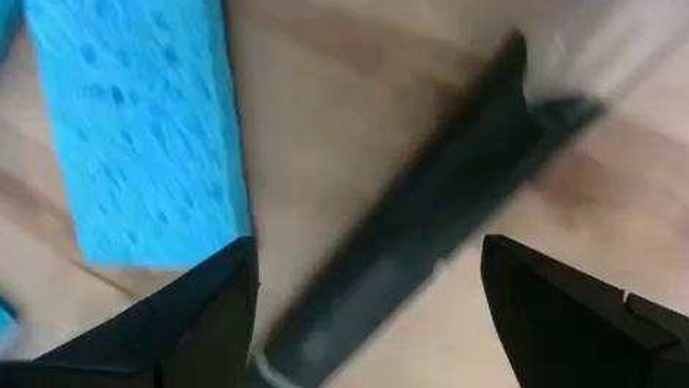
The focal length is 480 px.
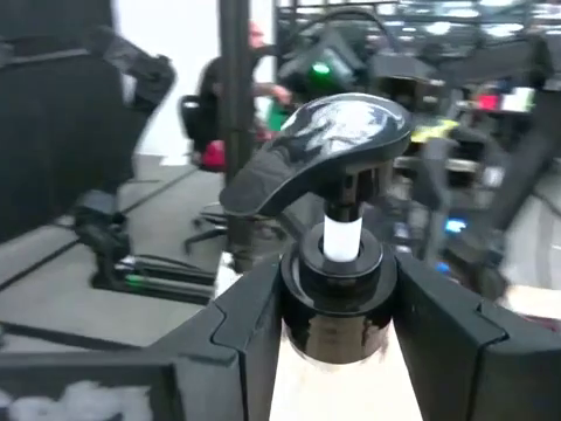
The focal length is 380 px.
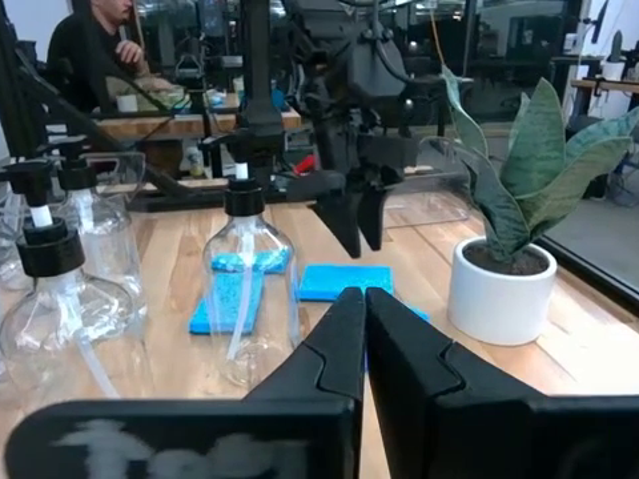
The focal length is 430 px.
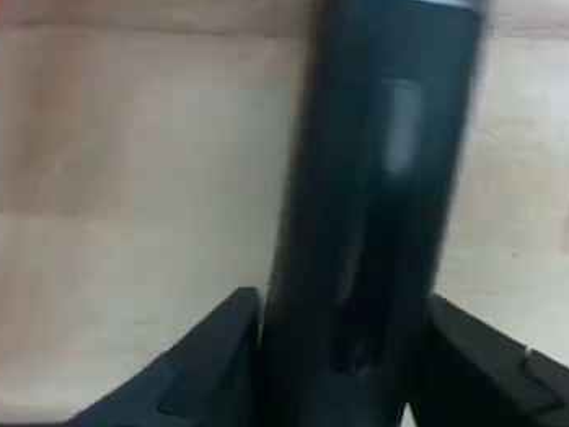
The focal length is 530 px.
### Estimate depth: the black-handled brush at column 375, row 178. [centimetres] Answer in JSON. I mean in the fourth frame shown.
{"value_cm": 7.6}

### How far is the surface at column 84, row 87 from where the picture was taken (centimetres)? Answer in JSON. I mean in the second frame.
{"value_cm": 283.3}

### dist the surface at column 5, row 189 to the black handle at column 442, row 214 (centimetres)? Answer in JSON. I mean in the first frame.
{"value_cm": 17.0}

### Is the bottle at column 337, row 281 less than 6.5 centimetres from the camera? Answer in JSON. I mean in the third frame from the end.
{"value": false}

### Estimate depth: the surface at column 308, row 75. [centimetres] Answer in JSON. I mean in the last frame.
{"value_cm": 8.0}

